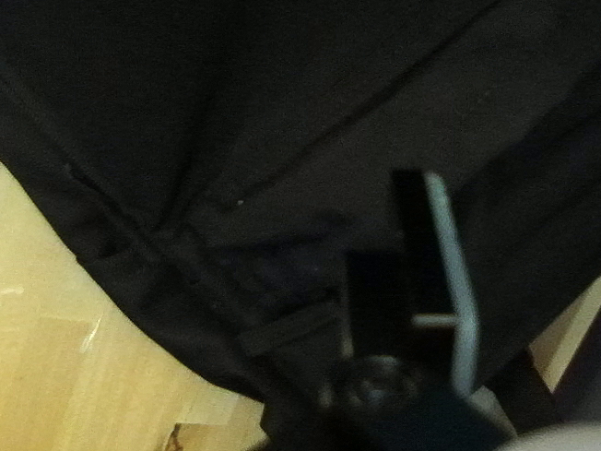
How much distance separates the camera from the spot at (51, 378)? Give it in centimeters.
43.7 centimeters, roughly.
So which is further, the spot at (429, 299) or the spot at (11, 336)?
The spot at (11, 336) sits farther back.
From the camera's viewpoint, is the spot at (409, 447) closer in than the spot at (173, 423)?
yes
